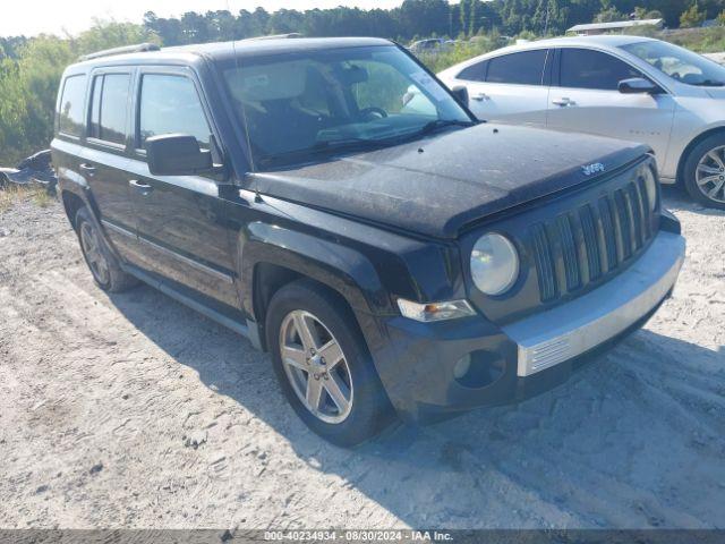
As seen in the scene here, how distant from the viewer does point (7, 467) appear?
3.37m

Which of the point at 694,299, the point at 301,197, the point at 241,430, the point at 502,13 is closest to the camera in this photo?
the point at 301,197

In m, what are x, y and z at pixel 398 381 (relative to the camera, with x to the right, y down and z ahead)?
(0.15, 0.46, 2.54)

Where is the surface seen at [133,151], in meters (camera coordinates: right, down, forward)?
(-1.59, -0.84, 4.18)

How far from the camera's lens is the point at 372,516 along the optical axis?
2.68m

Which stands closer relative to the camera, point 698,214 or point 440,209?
point 440,209

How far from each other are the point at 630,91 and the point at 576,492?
475 cm

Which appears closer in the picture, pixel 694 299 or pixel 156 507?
pixel 156 507

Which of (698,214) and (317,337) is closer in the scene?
(317,337)

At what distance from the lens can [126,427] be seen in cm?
356

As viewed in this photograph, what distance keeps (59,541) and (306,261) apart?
68.2 inches

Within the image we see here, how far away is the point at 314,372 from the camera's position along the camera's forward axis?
3064 millimetres

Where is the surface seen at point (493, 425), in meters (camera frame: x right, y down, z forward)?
(0.68, 0.80, 3.12)

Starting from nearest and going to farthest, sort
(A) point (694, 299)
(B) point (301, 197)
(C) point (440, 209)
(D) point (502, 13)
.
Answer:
(C) point (440, 209)
(B) point (301, 197)
(A) point (694, 299)
(D) point (502, 13)

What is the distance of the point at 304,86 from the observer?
3.63m

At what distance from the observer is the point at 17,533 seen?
2881mm

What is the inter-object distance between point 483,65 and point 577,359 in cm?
582

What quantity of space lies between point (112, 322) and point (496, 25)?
3371 centimetres

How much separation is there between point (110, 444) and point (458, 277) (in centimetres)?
231

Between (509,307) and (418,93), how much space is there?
2.18m

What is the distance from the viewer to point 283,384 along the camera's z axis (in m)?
3.34

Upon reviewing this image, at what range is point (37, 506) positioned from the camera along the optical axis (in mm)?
3039

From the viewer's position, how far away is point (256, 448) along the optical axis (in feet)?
10.6
